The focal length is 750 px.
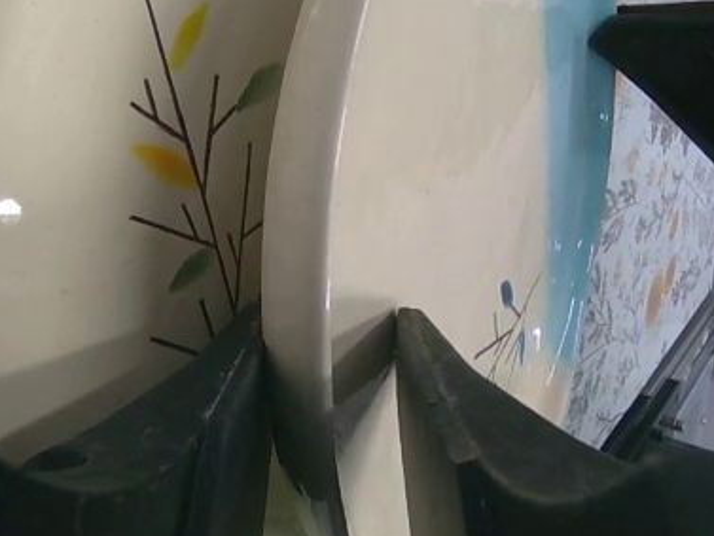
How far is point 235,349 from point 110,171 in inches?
1.29

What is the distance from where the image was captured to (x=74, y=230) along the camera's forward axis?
10.6cm

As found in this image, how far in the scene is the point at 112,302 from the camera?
0.115m

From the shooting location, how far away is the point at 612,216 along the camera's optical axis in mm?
387

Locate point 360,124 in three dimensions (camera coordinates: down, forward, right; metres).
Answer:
(-0.029, 0.150, 0.001)

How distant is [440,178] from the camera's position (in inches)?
7.32

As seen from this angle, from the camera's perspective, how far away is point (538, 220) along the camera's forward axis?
247 mm

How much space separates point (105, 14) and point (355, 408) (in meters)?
0.083

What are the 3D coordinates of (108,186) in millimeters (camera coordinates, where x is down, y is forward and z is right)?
(-12, 110, -37)

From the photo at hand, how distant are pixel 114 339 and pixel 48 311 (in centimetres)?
1.5

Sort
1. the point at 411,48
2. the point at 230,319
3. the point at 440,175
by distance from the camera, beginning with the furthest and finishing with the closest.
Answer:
the point at 440,175, the point at 411,48, the point at 230,319

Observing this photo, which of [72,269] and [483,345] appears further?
[483,345]

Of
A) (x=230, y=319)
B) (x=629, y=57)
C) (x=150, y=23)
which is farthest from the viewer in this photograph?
(x=629, y=57)

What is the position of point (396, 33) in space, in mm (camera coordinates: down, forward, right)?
(-50, 155, 8)

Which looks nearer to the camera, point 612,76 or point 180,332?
point 180,332

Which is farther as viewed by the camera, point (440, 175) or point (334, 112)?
point (440, 175)

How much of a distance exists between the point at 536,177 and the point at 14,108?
0.180 meters

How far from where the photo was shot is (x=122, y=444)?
0.080 meters

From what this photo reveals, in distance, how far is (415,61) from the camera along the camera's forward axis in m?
0.165

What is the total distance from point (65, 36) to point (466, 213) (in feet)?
0.409

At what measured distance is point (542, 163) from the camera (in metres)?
0.243

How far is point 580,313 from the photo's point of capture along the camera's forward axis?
284 mm
